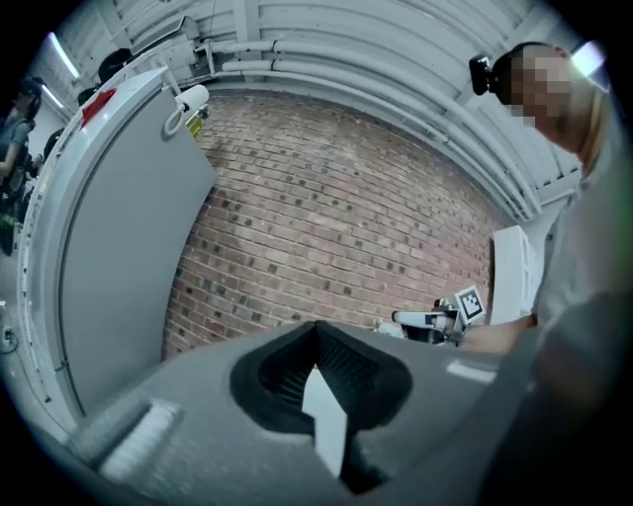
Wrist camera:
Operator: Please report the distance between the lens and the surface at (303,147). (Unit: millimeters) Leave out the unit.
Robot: 795
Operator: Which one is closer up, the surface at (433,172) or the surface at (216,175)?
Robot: surface at (216,175)
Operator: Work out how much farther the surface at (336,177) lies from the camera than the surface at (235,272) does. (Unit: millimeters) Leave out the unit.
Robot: 141
